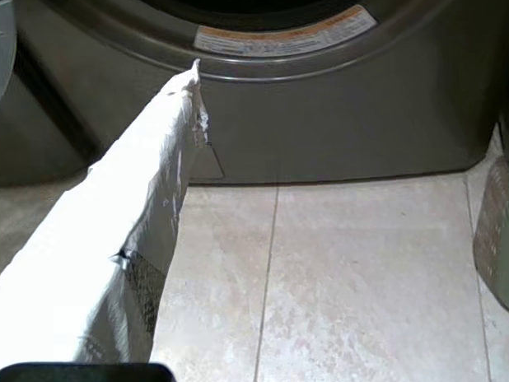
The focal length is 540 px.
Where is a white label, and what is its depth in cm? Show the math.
Location: (322, 34)
Edges: (196, 47), (378, 22)
Apparent size = sqrt((378 - 196)^2 + (47 - 22)^2) = 184 px
Real size ≈ 24.8 cm
Depth = focal length * real size / apparent size = 540 * 24.8 / 184 = 72.8 cm
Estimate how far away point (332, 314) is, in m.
0.84
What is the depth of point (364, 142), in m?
0.87
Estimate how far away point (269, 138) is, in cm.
86.3
